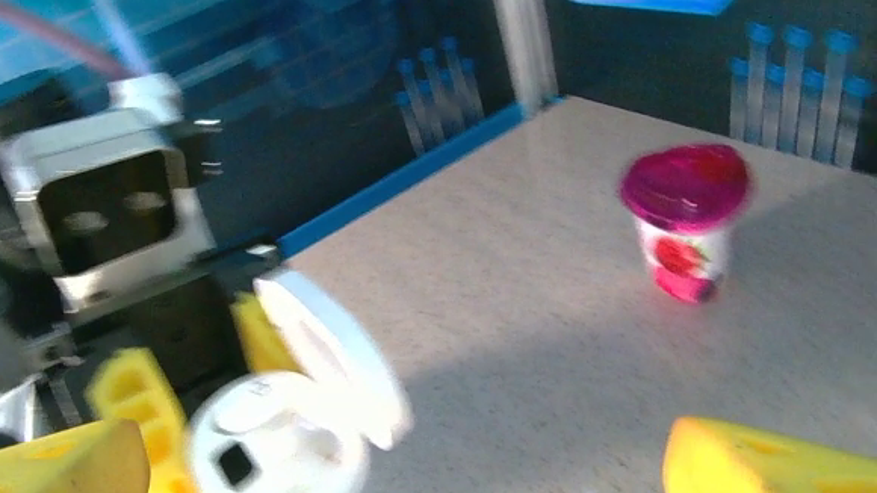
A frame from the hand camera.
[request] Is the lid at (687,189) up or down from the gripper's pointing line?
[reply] Down
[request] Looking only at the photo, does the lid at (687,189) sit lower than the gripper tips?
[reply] No
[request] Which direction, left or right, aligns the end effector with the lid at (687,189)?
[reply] Right
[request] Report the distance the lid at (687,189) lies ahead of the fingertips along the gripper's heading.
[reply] 0.344 m
